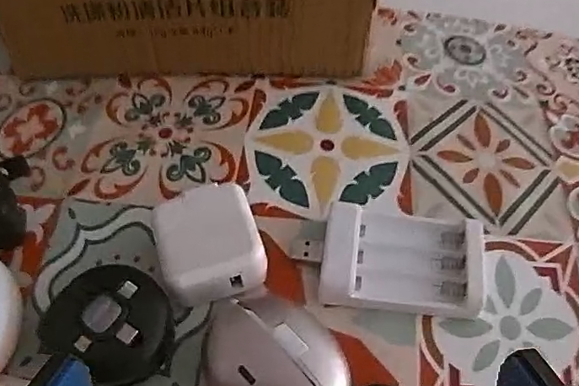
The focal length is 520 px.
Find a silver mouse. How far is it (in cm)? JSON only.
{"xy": [273, 368], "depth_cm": 18.3}
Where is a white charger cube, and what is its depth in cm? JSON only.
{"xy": [210, 250], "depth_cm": 21.1}
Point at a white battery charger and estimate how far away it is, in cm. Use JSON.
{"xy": [399, 263], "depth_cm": 23.3}
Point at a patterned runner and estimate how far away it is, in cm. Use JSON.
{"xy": [496, 153], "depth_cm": 28.0}
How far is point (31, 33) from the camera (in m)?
0.28
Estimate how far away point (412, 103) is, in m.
0.30
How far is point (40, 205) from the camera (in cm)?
25.8
